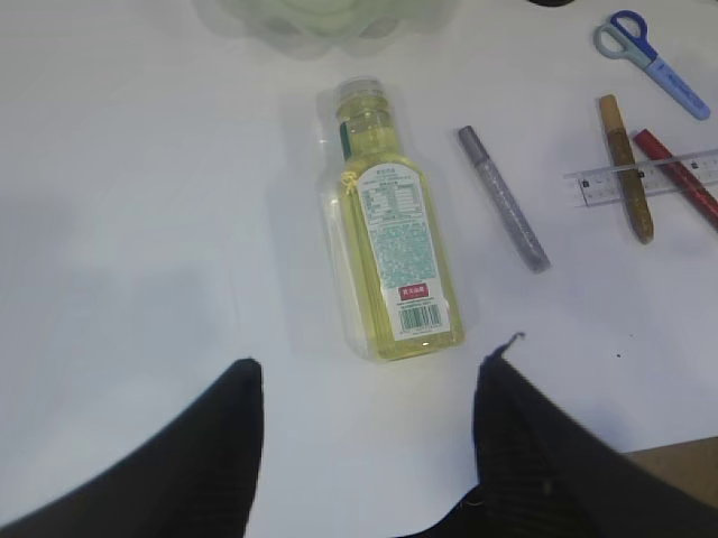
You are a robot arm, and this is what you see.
Prompt: What's the horizontal offset of the bottle located at <399, 271> from the tool tip in this view?
Response: 0.9 in right.

Prompt: Please say distance from gripper finger tip until the label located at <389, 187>.
Response: Roughly 10.1 in.

Prompt: What left-right shift would put the TCP in line with the barcode?
Response: 1.4 in right.

Prompt: In the direction the fingers point, how far is the barcode ahead of the jaws?
Response: Roughly 8.1 in.

Prompt: How far should I advance the hand so its fingertips are level with the bottle located at <399, 271>?
Response: Roughly 8.8 in.

